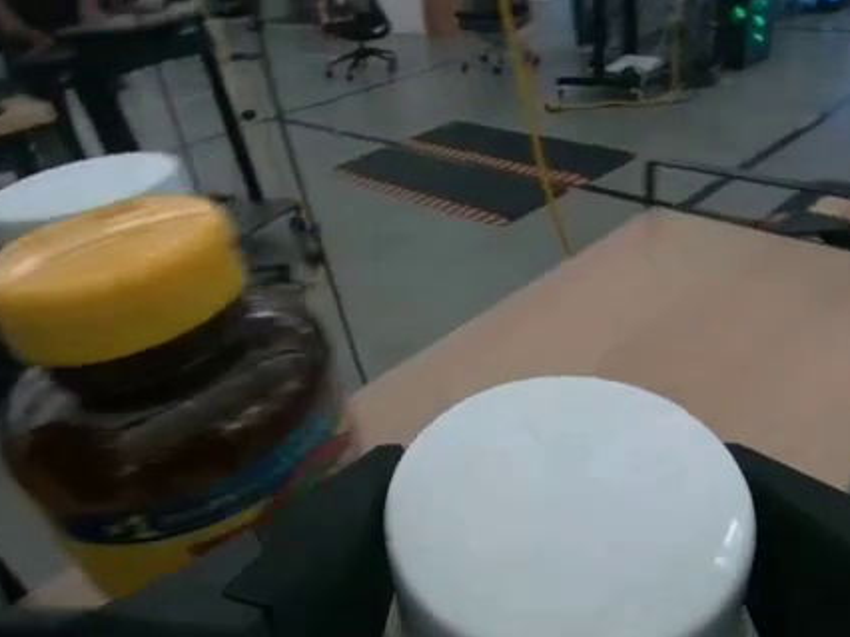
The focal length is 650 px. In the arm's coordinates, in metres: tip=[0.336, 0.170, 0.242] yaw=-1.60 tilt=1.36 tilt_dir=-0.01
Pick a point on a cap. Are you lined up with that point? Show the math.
Cap: at (112, 278)
Where the gripper would land if lowered vertically: (562, 476)
Gap right in the image ≈ -0.081 m
Gap up in the image ≈ 0.028 m
Image right, in the arm's axes = (cos(yaw), sin(yaw)) = (cos(-1.60), sin(-1.60)) = (-0.029, -1.000)
Image up, in the arm's axes = (-sin(yaw), cos(yaw)) = (1.000, -0.029)
Move = gap right · image right + gap up · image up = -0.081 · (-0.029, -1.000) + 0.028 · (1.000, -0.029) = (0.030, 0.080) m
Goal = tip + move = (0.336, 0.170) + (0.030, 0.080) = (0.366, 0.250) m
Length of the move = √(0.030² + 0.080²) = 0.085 m
Lined up (within 0.02 m)? 0.085 ≥ 0.02, so no
